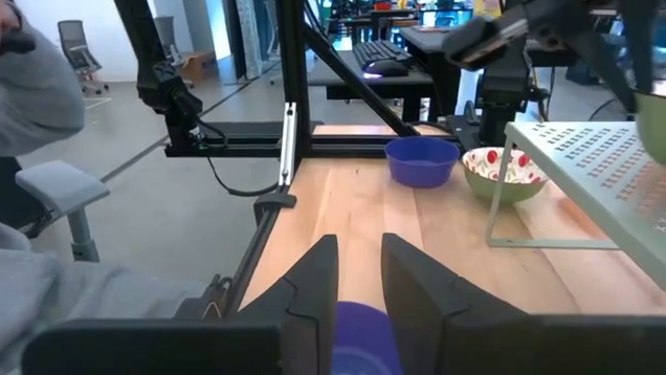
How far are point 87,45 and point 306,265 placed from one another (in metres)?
6.222

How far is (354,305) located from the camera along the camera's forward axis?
11.14 inches

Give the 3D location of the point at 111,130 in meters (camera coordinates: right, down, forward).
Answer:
(-2.379, -0.613, 3.587)

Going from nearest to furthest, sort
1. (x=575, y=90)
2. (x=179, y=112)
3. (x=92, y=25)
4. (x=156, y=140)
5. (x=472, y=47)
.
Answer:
(x=472, y=47) < (x=179, y=112) < (x=156, y=140) < (x=575, y=90) < (x=92, y=25)

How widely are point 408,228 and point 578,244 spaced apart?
0.200m

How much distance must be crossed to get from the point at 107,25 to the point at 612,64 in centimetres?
604.4

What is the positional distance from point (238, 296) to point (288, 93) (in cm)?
37.0

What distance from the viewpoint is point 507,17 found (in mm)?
249

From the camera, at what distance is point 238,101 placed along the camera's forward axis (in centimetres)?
426.7

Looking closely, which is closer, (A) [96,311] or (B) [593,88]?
(A) [96,311]

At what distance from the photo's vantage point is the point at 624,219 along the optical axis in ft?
0.641

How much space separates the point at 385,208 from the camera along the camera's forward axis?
0.492m

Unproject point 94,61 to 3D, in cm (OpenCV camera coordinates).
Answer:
(-347.1, -183.9, 486.1)

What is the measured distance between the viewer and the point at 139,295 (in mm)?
583

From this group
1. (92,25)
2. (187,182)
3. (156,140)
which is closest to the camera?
(187,182)

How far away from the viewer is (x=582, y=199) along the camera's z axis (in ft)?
0.736

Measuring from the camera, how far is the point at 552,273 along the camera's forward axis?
0.368 m

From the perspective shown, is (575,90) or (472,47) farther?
(575,90)

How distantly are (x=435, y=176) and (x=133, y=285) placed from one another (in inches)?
21.97

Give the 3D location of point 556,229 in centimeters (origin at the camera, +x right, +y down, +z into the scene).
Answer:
(28.6, 5.4, 43.4)

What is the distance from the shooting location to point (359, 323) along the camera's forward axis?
0.929 feet

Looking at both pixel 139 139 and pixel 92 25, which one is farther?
pixel 92 25

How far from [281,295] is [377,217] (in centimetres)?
41.6
